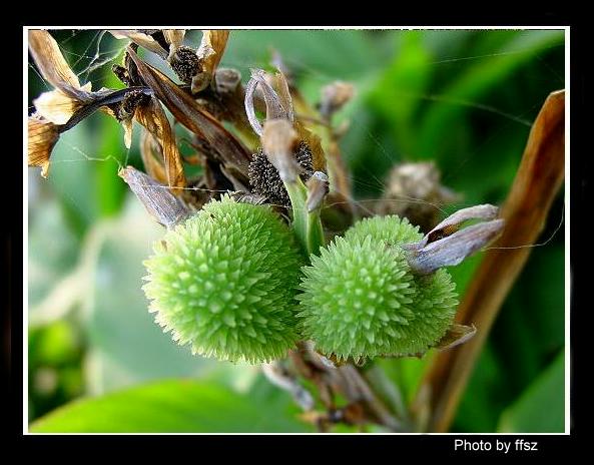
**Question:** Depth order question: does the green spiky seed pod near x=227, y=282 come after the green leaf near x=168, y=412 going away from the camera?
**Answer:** no

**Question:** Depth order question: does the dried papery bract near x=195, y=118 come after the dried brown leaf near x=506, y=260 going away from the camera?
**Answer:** no

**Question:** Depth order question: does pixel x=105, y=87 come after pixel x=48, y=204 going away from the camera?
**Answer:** no

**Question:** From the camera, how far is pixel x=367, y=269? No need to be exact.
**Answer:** 0.15 metres

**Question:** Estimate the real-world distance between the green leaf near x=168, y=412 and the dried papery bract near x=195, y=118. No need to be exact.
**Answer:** 0.09 metres

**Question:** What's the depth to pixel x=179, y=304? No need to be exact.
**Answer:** 0.15 metres

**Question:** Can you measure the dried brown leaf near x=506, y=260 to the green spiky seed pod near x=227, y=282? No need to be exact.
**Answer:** 0.07 metres

